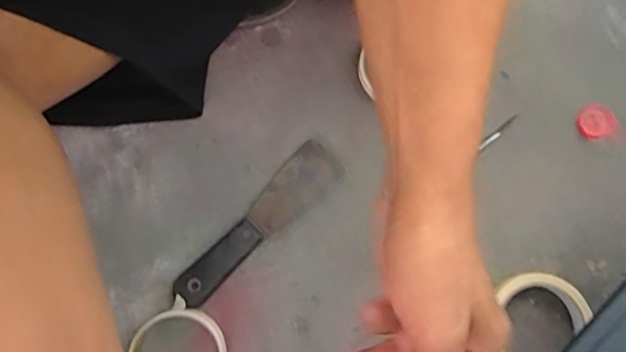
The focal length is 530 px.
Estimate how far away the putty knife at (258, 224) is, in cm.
50.9
